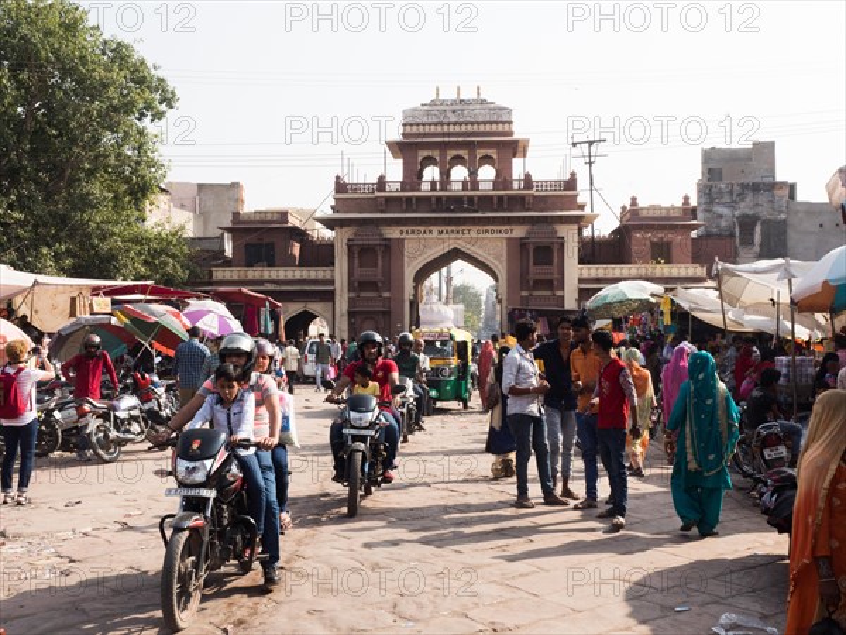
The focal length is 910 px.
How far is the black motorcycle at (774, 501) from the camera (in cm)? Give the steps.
Endpoints: (781, 467), (781, 534)
True size ~ 38.6 cm
Size in pixels = 534 - 467 = 67 px
Distance = focal length * true size / size in pixels = 910 * 38.6 / 67 = 524.3 cm
